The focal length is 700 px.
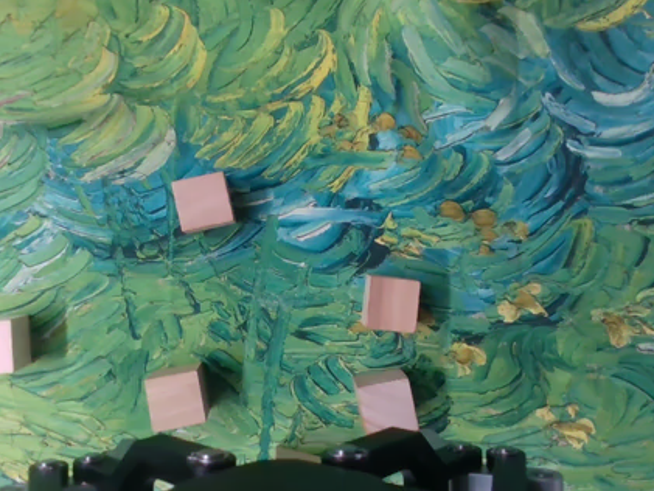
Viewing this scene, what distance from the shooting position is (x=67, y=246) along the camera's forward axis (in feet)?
1.358

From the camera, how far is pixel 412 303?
1.318 feet

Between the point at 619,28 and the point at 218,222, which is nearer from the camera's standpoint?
the point at 218,222

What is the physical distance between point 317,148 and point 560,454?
0.774 feet

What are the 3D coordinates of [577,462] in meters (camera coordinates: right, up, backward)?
(0.151, -0.131, -0.435)

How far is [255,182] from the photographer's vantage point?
0.422 metres

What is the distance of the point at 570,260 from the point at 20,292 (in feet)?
1.089

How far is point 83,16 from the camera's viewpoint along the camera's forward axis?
0.415 metres

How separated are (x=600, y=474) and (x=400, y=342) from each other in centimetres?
14.5

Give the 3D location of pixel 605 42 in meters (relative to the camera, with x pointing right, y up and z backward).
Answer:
(0.168, 0.123, -0.437)

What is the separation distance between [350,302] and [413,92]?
133 mm

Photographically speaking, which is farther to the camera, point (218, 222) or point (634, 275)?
point (634, 275)

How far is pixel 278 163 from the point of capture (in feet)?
1.388

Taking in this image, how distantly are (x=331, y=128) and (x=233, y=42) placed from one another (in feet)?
0.257

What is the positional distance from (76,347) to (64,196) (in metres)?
0.091

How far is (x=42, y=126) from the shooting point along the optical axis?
413 mm

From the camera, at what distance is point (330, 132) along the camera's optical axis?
0.425 meters

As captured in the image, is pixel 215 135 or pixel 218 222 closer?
pixel 218 222

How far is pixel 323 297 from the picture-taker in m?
0.425

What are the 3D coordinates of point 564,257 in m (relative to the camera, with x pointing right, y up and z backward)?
(0.144, -0.007, -0.435)

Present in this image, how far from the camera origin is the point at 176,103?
1.373 ft
